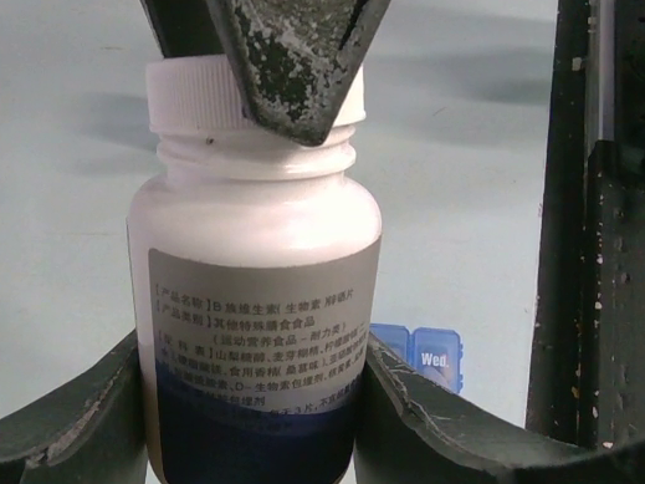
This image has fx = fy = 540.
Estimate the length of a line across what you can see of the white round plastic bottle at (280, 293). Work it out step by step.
Actual span ≈ 4.4 cm
Edge pixels: (134, 276), (370, 305)
Apparent span = sqrt((370 - 134)^2 + (305 - 276)^2) = 238 px
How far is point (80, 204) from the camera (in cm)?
42.5
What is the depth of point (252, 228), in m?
0.086
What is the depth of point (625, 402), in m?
0.297
